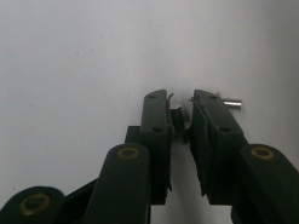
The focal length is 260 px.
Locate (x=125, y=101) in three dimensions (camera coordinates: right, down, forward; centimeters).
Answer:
(-1.0, -0.5, 11.5)

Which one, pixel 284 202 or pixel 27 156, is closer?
pixel 284 202

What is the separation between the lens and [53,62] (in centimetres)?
11.9

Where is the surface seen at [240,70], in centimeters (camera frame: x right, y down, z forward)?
(3.9, -1.8, 11.1)

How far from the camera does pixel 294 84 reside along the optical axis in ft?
0.354

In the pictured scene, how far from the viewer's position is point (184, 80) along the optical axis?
0.113 metres

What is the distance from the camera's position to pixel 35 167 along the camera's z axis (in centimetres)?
11.7

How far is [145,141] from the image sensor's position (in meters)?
0.075

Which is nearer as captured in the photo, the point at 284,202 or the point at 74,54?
the point at 284,202

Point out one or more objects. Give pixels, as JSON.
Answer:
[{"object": "small metal pin", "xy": [230, 104]}]

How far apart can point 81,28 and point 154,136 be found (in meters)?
0.070

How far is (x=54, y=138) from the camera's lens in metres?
0.117

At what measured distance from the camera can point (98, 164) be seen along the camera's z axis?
11.5 cm

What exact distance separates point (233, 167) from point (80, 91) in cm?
7.4

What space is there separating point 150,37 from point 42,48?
49mm

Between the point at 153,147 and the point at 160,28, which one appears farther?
the point at 160,28

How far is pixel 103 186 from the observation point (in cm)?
5.8
